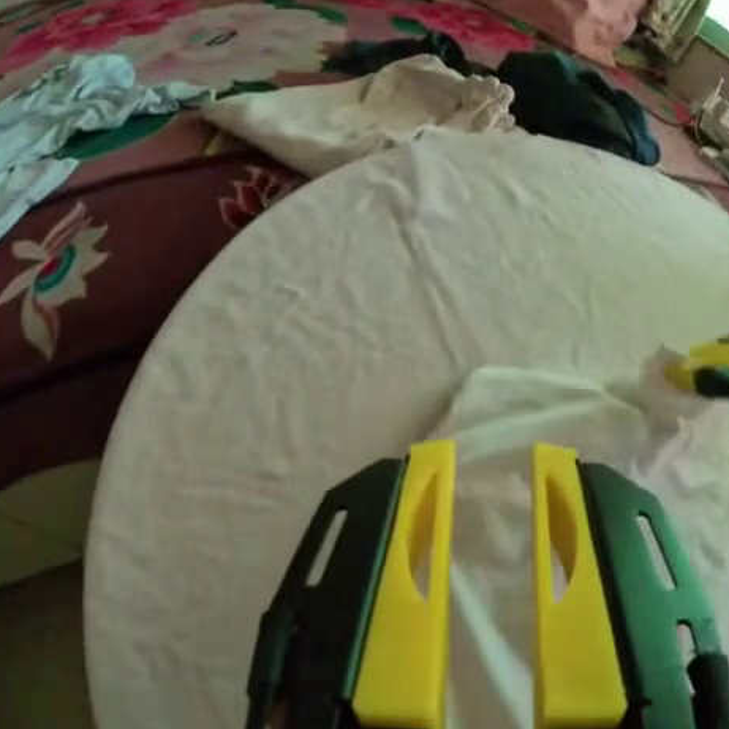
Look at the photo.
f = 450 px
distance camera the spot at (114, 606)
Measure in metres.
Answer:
0.207
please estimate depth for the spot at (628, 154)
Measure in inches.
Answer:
25.0
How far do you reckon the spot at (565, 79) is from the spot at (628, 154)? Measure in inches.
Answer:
6.9
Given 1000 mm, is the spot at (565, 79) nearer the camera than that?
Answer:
Yes.
